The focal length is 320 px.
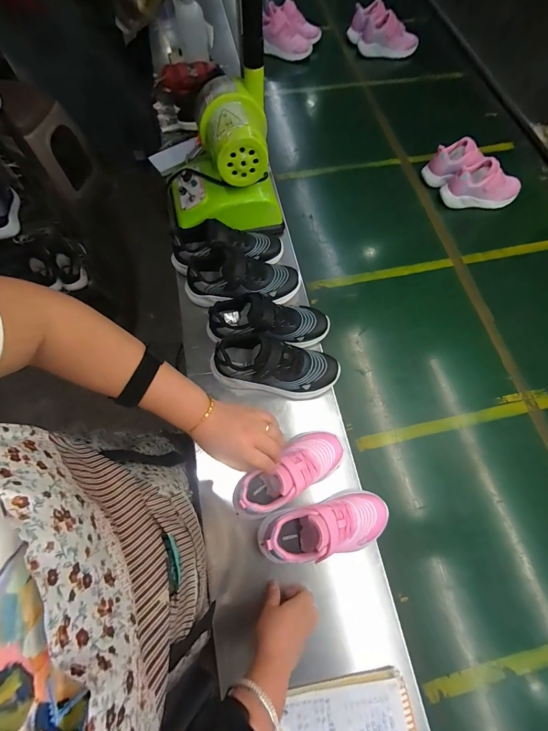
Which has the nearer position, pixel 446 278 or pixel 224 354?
pixel 224 354

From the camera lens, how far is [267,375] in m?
0.530

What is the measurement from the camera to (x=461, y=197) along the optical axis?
2.527 feet

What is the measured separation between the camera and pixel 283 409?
568 mm

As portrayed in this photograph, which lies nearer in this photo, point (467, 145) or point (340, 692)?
point (340, 692)

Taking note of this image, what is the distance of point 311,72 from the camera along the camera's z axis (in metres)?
1.072

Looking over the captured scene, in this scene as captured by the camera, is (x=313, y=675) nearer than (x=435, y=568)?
Yes

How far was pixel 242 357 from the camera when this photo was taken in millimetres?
582

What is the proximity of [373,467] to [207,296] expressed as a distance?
1.458 ft

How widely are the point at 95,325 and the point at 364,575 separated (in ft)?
1.660

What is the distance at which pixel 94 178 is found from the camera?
56.01 inches

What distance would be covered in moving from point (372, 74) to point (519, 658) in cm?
157.4

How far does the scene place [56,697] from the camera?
14.1 centimetres

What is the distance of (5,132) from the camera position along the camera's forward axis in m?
1.152

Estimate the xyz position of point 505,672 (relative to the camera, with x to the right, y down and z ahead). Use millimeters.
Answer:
(336, 443, 460)

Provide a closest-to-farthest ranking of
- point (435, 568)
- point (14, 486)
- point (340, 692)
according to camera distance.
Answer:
point (14, 486) < point (340, 692) < point (435, 568)

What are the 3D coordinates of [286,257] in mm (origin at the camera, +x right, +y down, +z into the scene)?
(30, -250, 737)

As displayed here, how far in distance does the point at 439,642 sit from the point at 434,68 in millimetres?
1555

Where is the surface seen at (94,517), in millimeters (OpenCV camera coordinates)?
(-111, 94, 196)

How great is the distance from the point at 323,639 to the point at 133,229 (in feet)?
5.533

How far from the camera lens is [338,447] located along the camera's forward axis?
0.524 meters

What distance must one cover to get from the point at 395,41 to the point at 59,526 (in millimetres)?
1485

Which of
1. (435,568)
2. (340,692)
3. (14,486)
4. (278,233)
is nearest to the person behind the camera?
(14,486)
